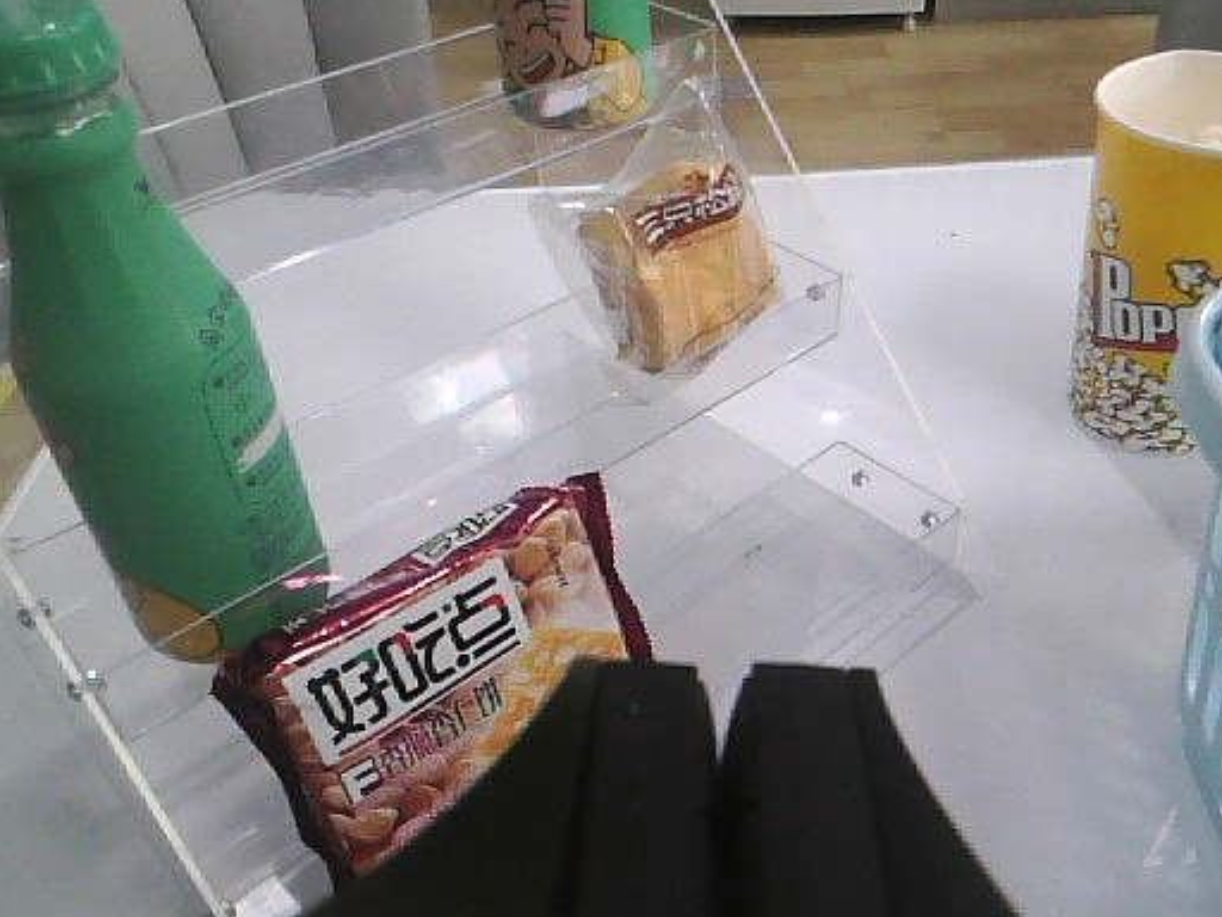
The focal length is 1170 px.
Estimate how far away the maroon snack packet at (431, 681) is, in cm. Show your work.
Physical size ≈ 13.3 cm
Edge pixels: (279, 776), (614, 569)
Size in the image = √((614 - 279)² + (776 - 569)²) = 394 px
Distance from the camera = focal length · physical size / size in the image = 1170 · 13.3 / 394 = 39.5 cm
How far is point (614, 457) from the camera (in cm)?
46.7
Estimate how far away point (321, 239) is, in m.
0.415
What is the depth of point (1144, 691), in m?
0.504
